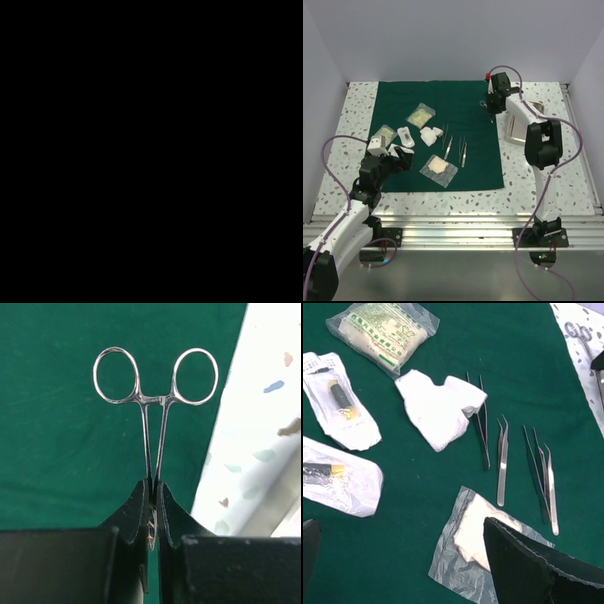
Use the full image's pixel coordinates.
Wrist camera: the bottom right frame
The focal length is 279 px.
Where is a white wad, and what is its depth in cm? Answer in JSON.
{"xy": [438, 406], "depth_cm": 31.0}
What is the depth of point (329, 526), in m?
0.23
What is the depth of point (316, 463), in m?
0.24
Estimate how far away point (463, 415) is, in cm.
31.3
